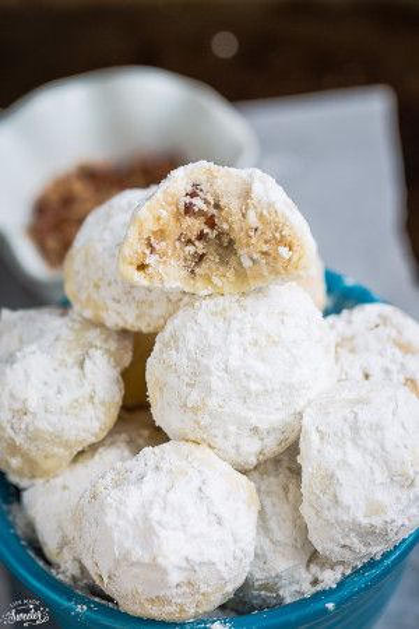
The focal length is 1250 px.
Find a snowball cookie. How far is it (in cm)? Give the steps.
Position in the image: (215, 232)
Edge pixels: (123, 241), (309, 228)
Apparent size = sqrt((309 - 123)**2 + (241 - 228)**2) = 186 px
True size ~ 3.6 cm
Distance = focal length * true size / apparent size = 1250 * 3.6 / 186 = 24.2 cm
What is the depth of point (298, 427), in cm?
25.2
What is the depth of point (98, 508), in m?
0.242
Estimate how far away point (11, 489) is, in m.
0.283
